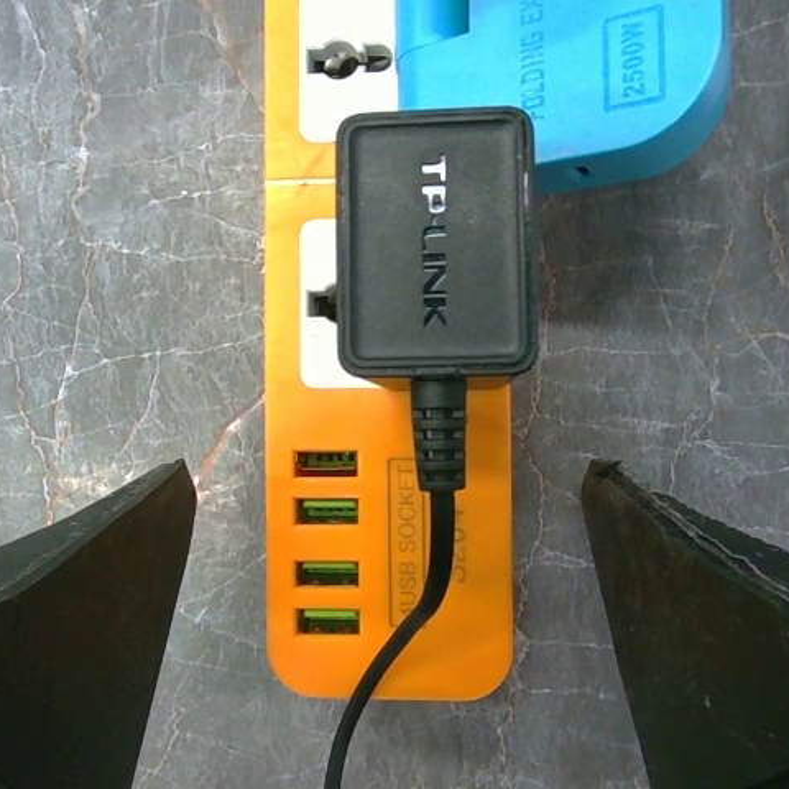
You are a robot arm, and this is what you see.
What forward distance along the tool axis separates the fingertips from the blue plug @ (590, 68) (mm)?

The blue plug @ (590, 68) is 27 mm ahead.

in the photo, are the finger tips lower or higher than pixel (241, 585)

The finger tips are higher in the photo.

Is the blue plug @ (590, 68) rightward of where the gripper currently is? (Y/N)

Y.

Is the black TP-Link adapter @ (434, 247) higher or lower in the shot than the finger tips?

The black TP-Link adapter @ (434, 247) is higher in the shot.

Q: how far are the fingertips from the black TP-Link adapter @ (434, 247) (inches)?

That's about 2.7 in.

